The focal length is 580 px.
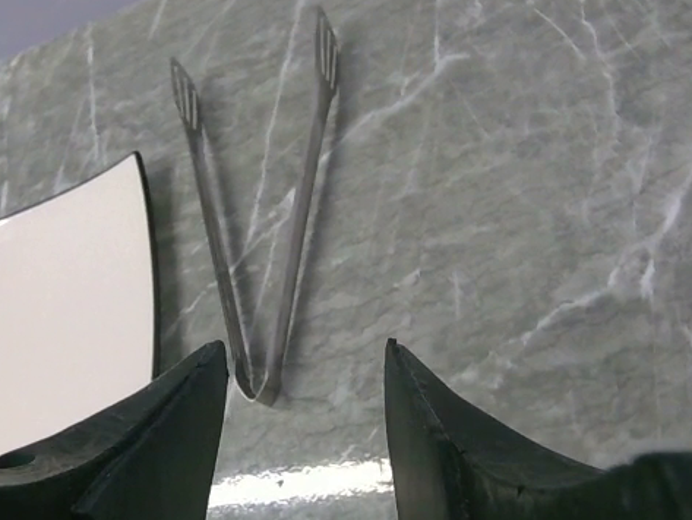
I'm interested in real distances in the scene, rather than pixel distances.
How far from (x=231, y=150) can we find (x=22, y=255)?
180 mm

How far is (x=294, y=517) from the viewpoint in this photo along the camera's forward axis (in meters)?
0.299

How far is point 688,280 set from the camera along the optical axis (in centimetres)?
28.9

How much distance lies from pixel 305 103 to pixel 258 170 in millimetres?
61

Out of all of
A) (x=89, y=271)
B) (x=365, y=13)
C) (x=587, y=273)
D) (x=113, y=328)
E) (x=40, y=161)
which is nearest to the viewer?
(x=587, y=273)

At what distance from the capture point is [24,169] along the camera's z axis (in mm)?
499

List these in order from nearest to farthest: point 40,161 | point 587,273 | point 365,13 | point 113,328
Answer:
point 587,273 → point 113,328 → point 365,13 → point 40,161

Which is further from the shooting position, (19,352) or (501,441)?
(19,352)

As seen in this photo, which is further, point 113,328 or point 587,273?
point 113,328

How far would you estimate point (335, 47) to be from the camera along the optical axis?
423mm

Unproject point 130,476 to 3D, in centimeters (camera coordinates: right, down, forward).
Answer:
(-3.0, 3.0, 7.8)

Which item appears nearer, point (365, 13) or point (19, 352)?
point (19, 352)

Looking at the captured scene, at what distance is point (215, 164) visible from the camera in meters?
0.425

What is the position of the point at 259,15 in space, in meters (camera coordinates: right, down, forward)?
(-0.072, -0.201, 0.480)

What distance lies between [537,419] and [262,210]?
21.8cm

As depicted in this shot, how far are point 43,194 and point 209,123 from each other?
16.1cm

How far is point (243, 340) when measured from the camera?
0.355 metres

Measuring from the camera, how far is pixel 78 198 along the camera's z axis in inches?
16.84

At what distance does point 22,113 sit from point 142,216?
23.5cm

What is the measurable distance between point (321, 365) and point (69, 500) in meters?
0.274

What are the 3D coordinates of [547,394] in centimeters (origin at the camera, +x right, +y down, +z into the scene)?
(10.0, 6.7, 28.6)

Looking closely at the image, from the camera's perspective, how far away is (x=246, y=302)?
0.366 meters

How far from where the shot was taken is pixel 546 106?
35.7 centimetres
